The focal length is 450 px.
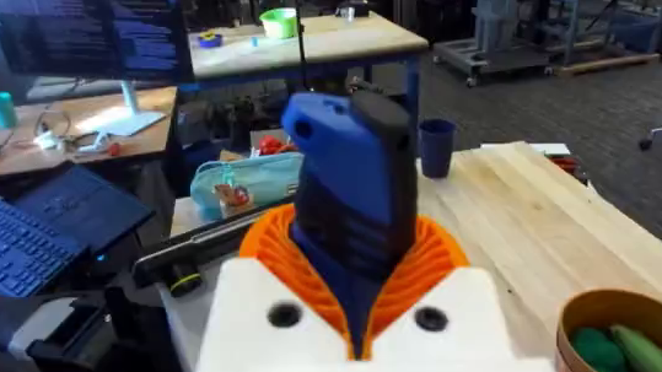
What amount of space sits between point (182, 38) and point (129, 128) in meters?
0.335

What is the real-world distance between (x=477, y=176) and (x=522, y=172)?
0.095 metres

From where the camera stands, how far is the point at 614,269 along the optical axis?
2.134 ft

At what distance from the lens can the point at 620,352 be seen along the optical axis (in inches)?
17.56

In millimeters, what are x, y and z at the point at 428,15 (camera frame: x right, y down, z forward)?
(943, -1658, 4359)

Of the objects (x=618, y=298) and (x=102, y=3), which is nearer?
(x=618, y=298)

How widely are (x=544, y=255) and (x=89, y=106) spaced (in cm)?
146.0

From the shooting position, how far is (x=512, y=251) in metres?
0.704

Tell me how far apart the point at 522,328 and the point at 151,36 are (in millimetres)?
1082

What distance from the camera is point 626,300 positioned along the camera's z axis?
0.457 m

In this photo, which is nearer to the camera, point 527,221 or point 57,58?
point 527,221

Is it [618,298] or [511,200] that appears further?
[511,200]

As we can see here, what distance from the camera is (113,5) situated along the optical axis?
3.739ft

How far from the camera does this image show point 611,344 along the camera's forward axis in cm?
45.5

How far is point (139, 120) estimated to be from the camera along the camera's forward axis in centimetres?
136.8

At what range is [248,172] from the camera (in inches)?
32.17

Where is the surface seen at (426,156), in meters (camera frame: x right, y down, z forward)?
(0.190, -0.058, 0.886)

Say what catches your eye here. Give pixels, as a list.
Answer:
- bucket (596, 371)
